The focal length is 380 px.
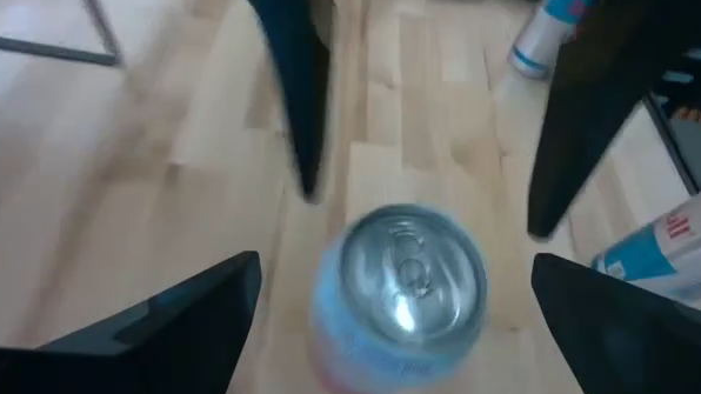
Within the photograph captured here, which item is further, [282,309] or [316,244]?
[316,244]

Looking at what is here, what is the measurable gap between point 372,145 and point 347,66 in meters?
0.097

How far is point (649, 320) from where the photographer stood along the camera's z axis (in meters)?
0.066

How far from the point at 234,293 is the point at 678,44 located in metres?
0.124

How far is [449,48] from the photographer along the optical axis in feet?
1.336

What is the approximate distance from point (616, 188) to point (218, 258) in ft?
1.113

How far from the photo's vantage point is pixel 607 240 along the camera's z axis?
300 mm

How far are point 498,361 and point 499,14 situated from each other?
402mm

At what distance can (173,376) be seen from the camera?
0.222 feet

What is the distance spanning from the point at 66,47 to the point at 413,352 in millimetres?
377

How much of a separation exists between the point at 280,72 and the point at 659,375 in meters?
0.111

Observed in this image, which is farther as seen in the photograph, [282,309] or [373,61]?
[373,61]

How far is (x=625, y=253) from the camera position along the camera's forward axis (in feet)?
0.815

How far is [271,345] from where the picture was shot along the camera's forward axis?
22.7cm

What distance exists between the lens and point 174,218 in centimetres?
26.2

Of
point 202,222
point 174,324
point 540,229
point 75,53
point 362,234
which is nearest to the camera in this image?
point 174,324

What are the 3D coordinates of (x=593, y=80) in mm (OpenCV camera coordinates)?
(68, -33, 104)

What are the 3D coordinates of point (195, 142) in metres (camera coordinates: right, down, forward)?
(-0.119, -0.042, 0.298)

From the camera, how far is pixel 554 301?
9.4cm

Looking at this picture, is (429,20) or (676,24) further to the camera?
(429,20)

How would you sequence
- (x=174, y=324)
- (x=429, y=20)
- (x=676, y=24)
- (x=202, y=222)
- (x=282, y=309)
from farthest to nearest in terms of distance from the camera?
(x=429, y=20) > (x=202, y=222) > (x=282, y=309) > (x=676, y=24) > (x=174, y=324)

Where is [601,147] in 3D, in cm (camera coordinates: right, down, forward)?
(7.1, -1.4, 10.5)

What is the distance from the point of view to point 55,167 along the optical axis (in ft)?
0.887
